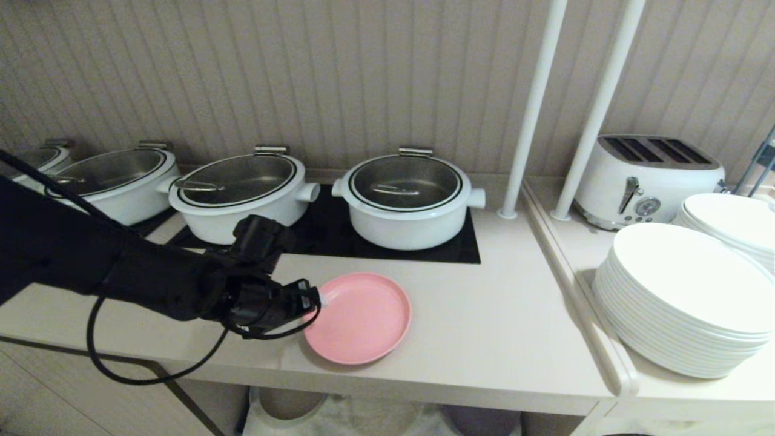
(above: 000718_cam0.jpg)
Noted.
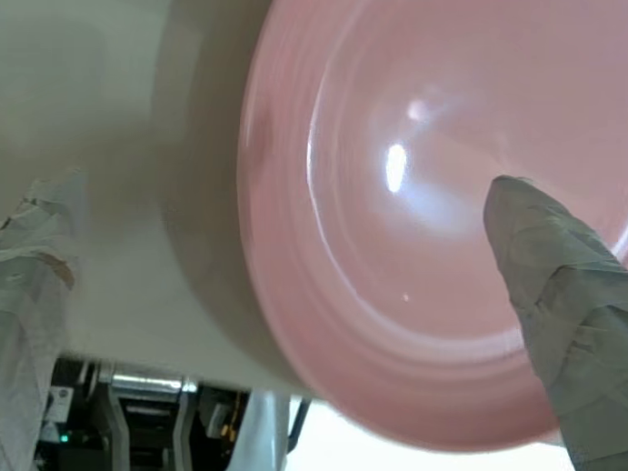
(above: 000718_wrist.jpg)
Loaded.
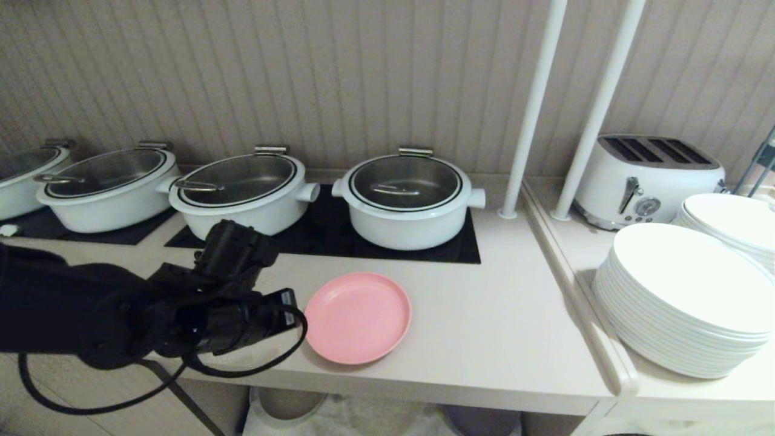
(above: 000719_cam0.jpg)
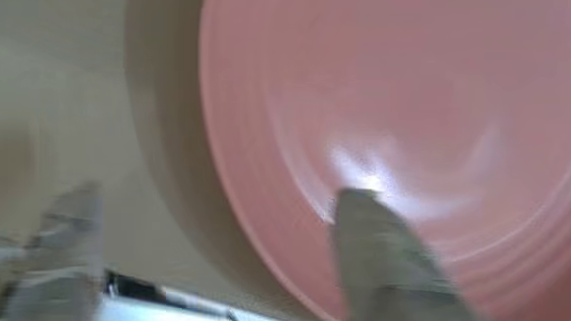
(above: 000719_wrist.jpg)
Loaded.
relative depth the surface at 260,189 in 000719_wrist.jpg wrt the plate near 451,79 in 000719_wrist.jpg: -0.044 m.
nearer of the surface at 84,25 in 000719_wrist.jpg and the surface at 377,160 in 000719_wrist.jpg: The surface at 84,25 in 000719_wrist.jpg.
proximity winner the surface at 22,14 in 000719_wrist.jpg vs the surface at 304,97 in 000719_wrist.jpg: The surface at 22,14 in 000719_wrist.jpg.
